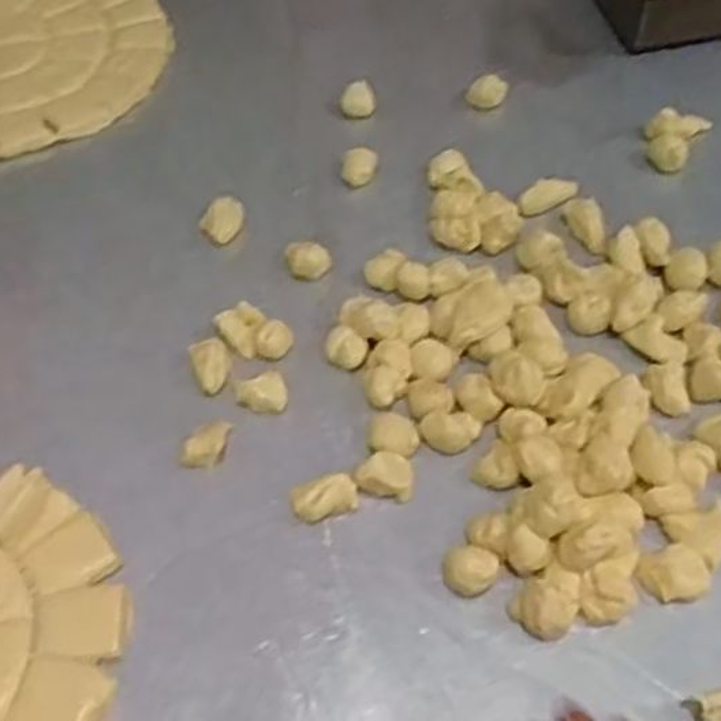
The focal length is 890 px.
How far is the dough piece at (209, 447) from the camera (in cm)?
57.5
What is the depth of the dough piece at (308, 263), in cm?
65.6
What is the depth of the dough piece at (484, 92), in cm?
76.1
